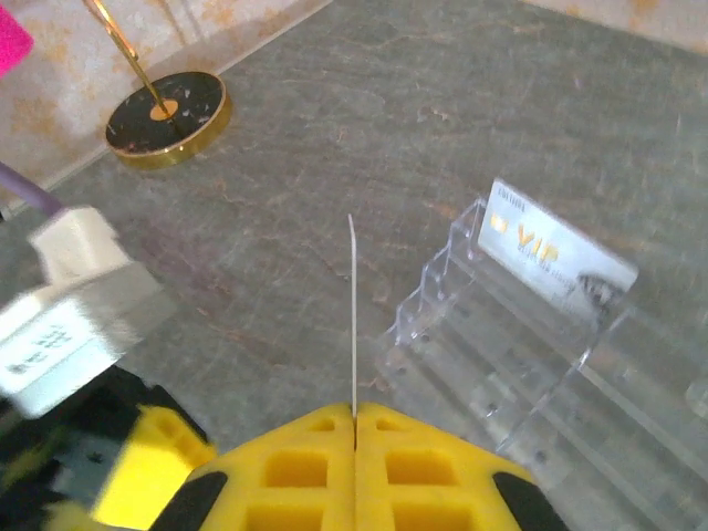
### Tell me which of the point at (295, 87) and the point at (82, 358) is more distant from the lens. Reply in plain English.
The point at (295, 87), I'd say.

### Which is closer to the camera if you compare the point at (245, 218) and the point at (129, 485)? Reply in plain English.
The point at (129, 485), I think.

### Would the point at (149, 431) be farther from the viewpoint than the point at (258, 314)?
no

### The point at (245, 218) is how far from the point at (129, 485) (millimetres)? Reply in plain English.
approx 276mm

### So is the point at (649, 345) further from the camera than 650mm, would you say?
no

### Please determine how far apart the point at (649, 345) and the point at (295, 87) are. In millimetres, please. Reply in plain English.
The distance is about 448mm.

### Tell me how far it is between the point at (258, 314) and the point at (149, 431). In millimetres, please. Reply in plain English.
Somewhere around 180mm.

